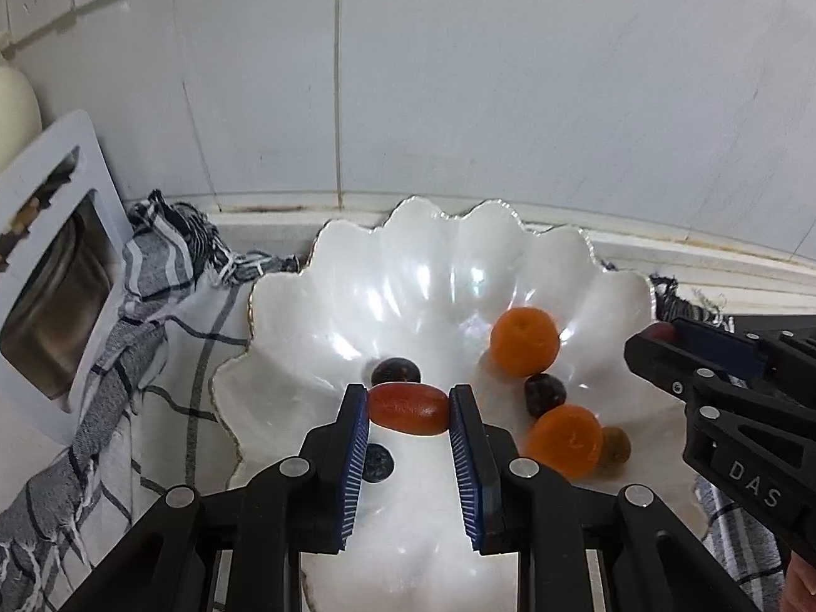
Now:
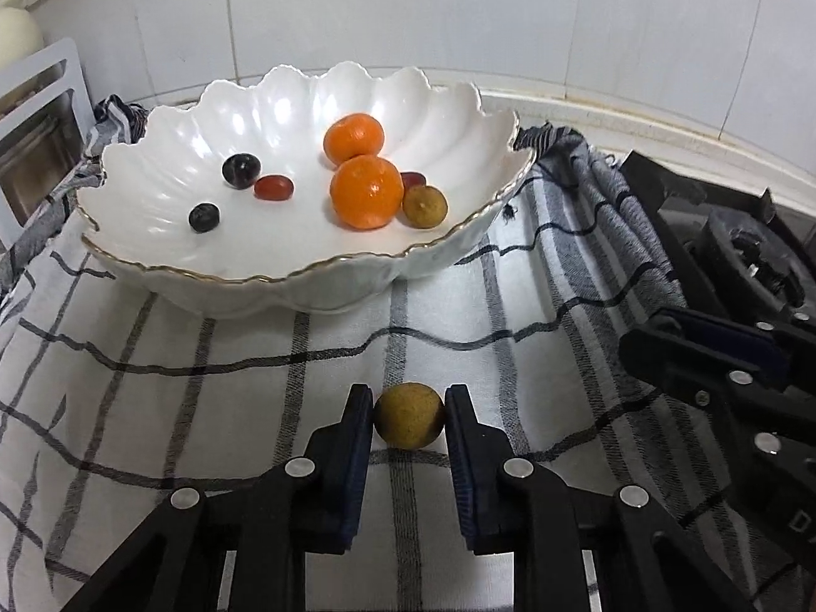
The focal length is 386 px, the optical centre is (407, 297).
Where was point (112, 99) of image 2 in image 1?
[156, 204]
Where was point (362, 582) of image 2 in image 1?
out of view
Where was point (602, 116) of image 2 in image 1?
[711, 259]
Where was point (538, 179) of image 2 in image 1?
hidden
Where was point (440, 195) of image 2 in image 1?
[626, 437]
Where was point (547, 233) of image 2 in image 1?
hidden
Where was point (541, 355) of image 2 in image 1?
hidden
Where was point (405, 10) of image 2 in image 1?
[570, 144]
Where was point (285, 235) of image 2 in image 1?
hidden
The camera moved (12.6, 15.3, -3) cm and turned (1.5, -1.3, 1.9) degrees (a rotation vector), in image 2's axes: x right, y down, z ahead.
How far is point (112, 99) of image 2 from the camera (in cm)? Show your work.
Same point in image 1: (156, 204)
Lens distortion: too large to triangulate
Depth ≈ 27.2 cm
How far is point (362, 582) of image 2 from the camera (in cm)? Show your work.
Same point in image 1: out of view, so can't triangulate
Depth ≈ 11.3 cm
